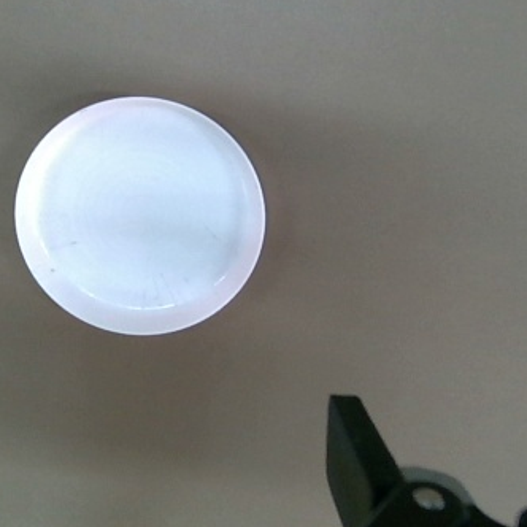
(1) Across, is the pink plate seen at 142,218 bigger than 30 centimeters? Answer yes or no.
Solution: no
(2) From this vantage point, how far off is the pink plate seen at 142,218 (cm)? Number only.
Solution: 46.9
